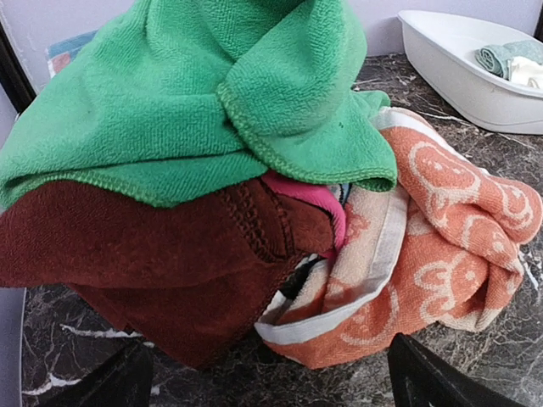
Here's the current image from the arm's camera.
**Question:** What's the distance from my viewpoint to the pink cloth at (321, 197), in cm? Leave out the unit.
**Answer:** 16

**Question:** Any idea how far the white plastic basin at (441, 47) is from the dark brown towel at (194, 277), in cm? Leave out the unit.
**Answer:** 34

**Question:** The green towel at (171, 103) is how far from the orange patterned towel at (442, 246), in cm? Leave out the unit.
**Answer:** 17

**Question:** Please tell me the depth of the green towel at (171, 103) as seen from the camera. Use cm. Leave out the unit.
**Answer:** 9

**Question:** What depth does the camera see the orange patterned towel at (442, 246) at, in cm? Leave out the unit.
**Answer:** 16

